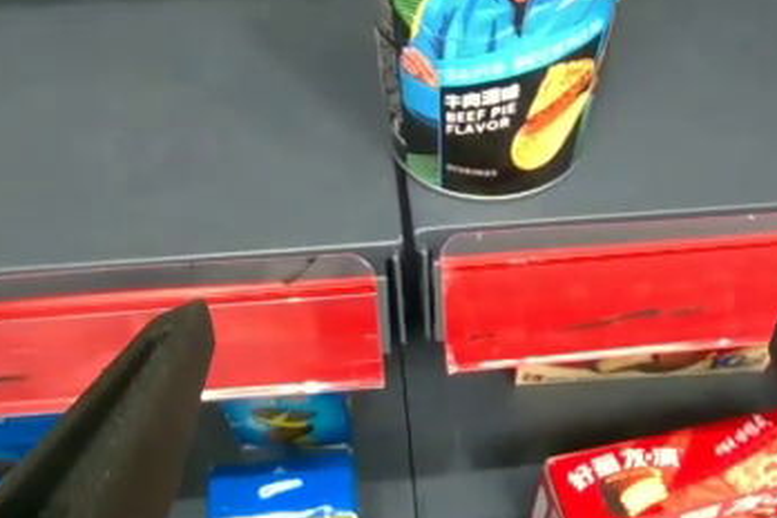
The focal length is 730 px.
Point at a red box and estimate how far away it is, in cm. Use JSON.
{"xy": [650, 496], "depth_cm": 46.3}
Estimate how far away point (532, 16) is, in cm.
18.0
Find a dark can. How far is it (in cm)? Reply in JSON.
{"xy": [496, 14], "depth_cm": 17.8}
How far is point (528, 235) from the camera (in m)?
0.223
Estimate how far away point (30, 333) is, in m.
0.223
